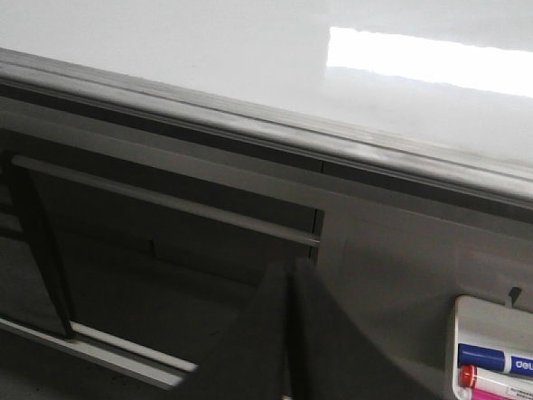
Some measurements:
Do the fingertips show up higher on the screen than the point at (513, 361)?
yes
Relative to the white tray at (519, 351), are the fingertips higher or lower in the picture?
higher
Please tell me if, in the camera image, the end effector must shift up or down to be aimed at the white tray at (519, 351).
down
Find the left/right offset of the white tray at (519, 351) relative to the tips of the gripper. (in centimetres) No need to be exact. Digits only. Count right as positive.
17
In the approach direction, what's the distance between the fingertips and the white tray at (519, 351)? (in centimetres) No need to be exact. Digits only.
16
